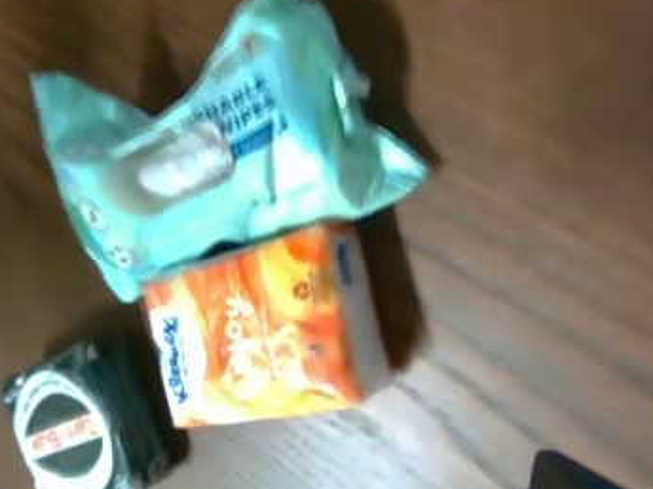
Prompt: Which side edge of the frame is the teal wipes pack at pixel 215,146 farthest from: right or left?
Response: right

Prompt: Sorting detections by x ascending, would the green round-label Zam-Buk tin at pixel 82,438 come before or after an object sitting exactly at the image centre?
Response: before

